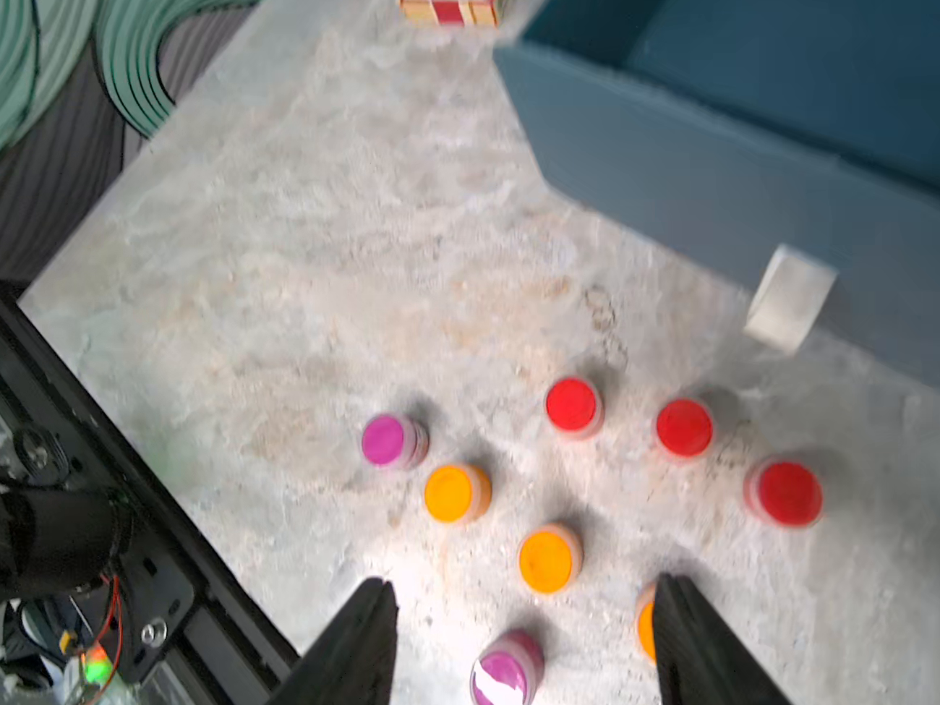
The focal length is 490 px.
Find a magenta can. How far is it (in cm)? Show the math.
Location: (507, 670)
Endpoints: (475, 662), (535, 692)
Size in the image = sqrt((535 - 475)^2 + (692 - 662)^2) = 67 px
Physical size: about 3.3 cm
Distance from the camera = focal length * physical size / size in the image = 490 * 3.3 / 67 = 24.1 cm
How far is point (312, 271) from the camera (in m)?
0.394
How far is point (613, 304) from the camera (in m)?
0.325
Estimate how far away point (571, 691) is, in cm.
26.9
